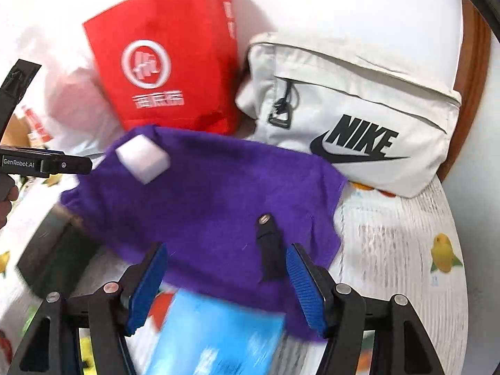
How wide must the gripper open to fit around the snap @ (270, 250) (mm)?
29 mm

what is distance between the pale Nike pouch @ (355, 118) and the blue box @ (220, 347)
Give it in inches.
About 10 in apart.

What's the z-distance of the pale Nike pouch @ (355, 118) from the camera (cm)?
21 cm or so.

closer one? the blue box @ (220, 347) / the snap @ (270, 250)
the blue box

